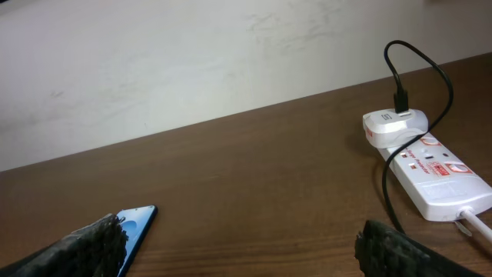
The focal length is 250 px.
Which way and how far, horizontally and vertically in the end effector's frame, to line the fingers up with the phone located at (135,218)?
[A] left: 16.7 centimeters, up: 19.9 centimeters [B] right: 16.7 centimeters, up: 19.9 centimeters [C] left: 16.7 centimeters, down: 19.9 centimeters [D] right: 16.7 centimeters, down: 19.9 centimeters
[C] left: 16.7 centimeters, down: 19.9 centimeters
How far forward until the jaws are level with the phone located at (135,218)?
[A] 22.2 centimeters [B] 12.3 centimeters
[A] 22.2 centimeters
